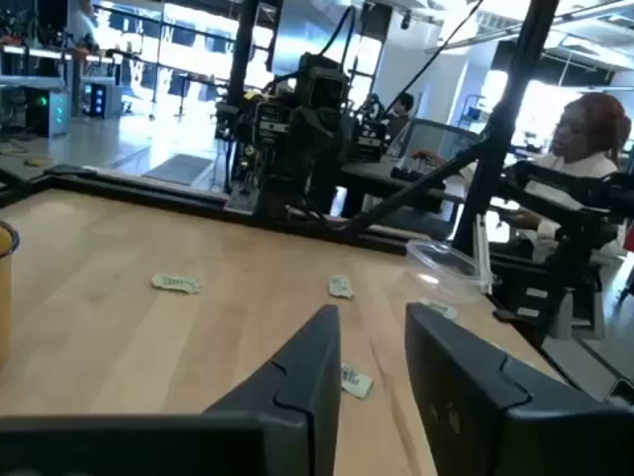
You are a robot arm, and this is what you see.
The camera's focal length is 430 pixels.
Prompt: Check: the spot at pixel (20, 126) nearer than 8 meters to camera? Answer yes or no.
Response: yes

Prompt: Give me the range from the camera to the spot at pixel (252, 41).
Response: 1.20 meters.

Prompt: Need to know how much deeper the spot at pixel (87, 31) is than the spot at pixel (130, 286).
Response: The gap is 4.35 meters.

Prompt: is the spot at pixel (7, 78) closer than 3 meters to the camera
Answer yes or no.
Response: no

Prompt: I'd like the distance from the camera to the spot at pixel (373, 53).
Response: I'd say 4.48 meters.

